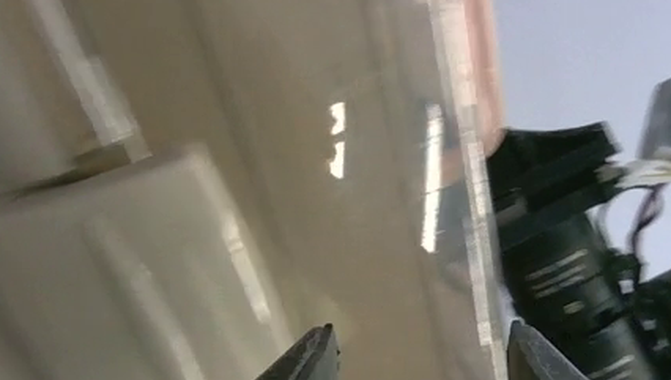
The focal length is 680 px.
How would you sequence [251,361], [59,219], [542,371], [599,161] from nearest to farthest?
[542,371] < [59,219] < [251,361] < [599,161]

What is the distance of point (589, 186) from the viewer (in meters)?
0.308

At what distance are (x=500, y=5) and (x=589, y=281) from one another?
44.0 cm

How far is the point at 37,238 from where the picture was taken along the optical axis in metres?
0.176

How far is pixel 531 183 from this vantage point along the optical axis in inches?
12.30

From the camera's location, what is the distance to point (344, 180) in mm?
219

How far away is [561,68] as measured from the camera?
693 millimetres

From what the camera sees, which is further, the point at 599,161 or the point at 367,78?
the point at 599,161

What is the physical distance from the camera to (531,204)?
312 millimetres

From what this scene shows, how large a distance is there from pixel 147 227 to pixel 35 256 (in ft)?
0.087

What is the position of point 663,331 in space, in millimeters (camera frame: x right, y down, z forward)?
(162, 69, 313)

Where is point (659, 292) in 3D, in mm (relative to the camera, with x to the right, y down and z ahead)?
(162, 51, 320)

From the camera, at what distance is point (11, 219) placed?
0.174 metres

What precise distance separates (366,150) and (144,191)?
7.0 centimetres

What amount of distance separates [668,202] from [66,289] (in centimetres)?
66.5

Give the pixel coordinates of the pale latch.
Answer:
(123,279)

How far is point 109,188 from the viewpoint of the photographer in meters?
0.178

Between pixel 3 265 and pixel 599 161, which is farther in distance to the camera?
pixel 599 161
